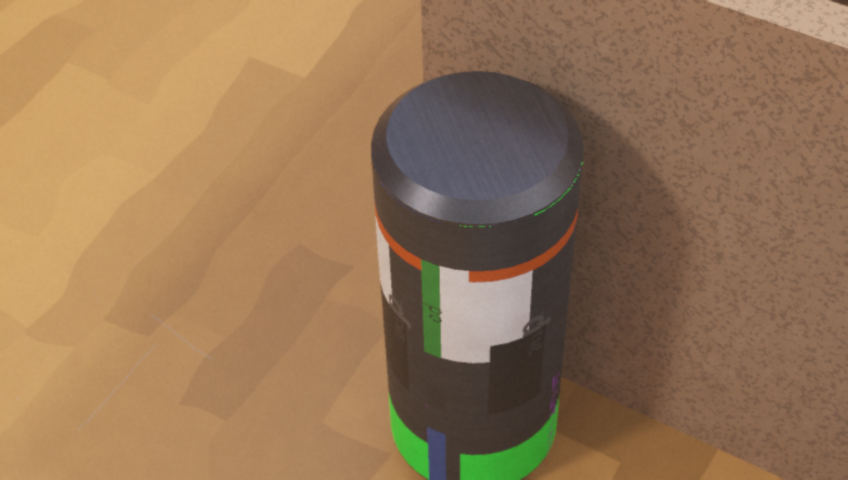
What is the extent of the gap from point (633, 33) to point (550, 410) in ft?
0.416

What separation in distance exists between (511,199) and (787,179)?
0.071 metres

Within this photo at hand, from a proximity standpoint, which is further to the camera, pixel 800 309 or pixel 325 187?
pixel 325 187

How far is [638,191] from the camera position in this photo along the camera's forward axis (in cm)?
36.2

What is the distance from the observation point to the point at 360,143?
51.7 centimetres

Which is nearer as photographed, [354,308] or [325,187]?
[354,308]

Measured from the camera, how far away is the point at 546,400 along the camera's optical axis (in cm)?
39.2

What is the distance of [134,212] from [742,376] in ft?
0.759

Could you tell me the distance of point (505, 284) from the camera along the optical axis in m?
0.335

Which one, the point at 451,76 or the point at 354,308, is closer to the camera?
the point at 451,76

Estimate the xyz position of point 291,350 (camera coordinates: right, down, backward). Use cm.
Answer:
(-4.5, 3.8, -45.4)

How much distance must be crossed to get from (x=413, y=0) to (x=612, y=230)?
224 mm

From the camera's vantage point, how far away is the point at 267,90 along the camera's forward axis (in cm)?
53.7

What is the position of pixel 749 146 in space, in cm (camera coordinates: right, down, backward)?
(8.0, -2.3, -33.0)

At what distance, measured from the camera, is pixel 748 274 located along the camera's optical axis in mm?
362

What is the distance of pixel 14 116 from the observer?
531mm

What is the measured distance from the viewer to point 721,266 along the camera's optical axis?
1.199 ft

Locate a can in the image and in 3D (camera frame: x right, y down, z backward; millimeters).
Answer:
[475,270], at (13, 8, -330)
